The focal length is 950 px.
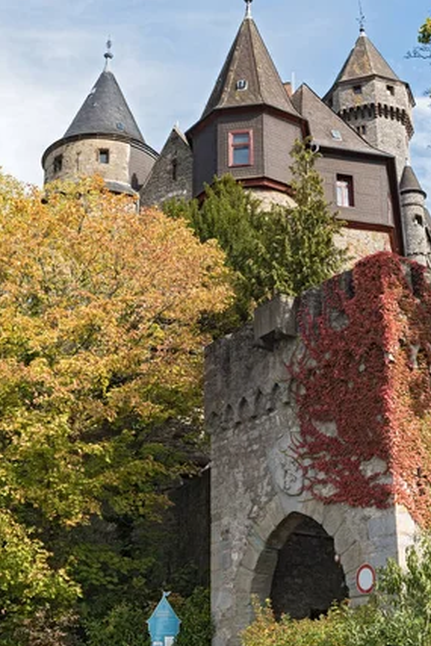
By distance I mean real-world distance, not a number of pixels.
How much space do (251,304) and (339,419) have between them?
9273 millimetres

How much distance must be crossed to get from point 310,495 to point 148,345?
5686 millimetres

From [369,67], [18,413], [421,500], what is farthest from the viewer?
[369,67]

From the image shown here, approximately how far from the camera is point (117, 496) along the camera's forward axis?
17.5m

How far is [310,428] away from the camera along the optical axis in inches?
552

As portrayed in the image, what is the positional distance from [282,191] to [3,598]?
2321 centimetres

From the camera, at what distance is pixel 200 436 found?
1988cm

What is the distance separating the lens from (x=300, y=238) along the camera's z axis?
23565 millimetres

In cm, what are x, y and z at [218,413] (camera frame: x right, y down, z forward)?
(5, 155, 1621)

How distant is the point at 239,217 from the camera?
2761 cm

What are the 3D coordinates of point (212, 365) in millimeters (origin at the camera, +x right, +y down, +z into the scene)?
(-53, 745, 16704)

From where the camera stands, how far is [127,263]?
19560 mm

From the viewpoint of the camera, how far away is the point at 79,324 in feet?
55.5

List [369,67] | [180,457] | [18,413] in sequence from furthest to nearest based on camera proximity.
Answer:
[369,67] > [180,457] > [18,413]

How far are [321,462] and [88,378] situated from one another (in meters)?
4.92

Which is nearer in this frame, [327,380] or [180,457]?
[327,380]

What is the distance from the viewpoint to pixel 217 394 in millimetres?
16282

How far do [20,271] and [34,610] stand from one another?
6.25m

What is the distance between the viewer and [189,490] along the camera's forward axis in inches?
786

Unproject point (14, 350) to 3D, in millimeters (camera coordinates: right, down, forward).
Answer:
(-3606, 488, 16982)

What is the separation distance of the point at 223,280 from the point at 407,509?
10474mm

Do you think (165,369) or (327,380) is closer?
(327,380)

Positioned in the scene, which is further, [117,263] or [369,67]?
[369,67]
